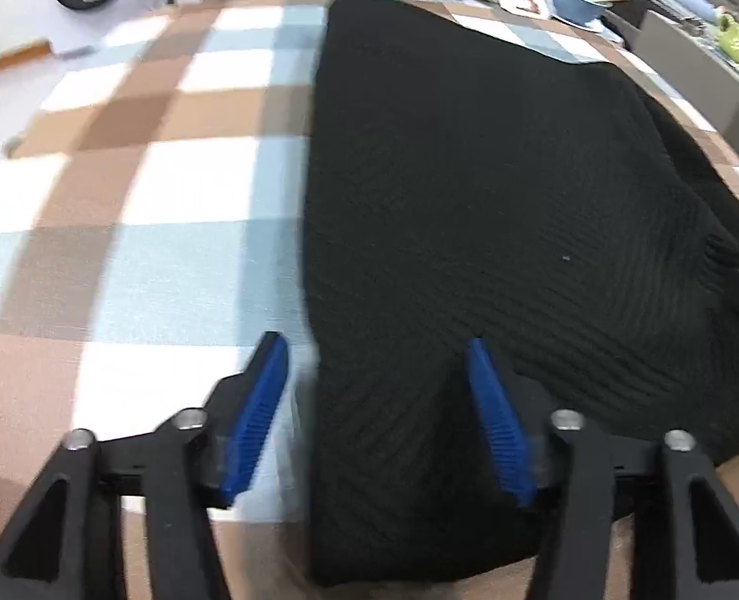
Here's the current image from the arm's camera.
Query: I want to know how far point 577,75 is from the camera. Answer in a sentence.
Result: Along the camera's viewing axis, point 577,75 is 279 mm out.
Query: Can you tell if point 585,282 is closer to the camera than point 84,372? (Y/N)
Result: N
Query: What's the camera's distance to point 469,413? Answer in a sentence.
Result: The camera sees point 469,413 at a depth of 134 mm.
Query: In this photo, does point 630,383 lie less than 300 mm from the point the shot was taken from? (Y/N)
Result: Y
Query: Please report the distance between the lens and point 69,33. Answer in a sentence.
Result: The distance from the camera to point 69,33 is 1341 mm.
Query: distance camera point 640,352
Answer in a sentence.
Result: The distance between the camera and point 640,352 comes out to 154 mm.
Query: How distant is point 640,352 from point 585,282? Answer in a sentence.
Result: The straight-line distance between point 585,282 and point 640,352 is 44 mm.
